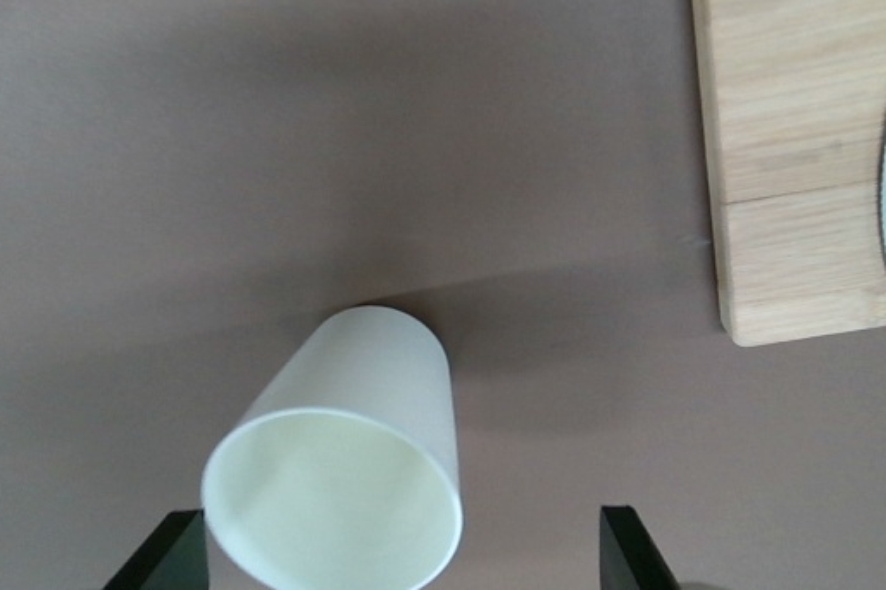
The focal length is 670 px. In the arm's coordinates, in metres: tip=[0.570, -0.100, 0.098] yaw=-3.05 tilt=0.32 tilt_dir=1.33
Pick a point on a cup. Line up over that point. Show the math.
Cup: at (330, 489)
Spot straight below the gripper: (428, 397)
Gap right in the picture ~ -0.033 m
Gap up in the picture ~ -0.034 m
Picture right, in the arm's axes = (cos(yaw), sin(yaw)) = (cos(-3.05), sin(-3.05)) = (-0.996, -0.091)
Picture up, in the arm's axes = (-sin(yaw), cos(yaw)) = (0.091, -0.996)
Move = gap right * picture right + gap up * picture up = -0.033 * (-0.996, -0.091) + (-0.034) * (0.091, -0.996) = (0.030, 0.037) m
Goal = tip + move = (0.570, -0.100) + (0.030, 0.037) = (0.600, -0.063) m
Length of the move = sqrt(0.030**2 + 0.037**2) = 0.048 m
Lined up before the move (within 0.02 m)? 0.048 >= 0.02, so no
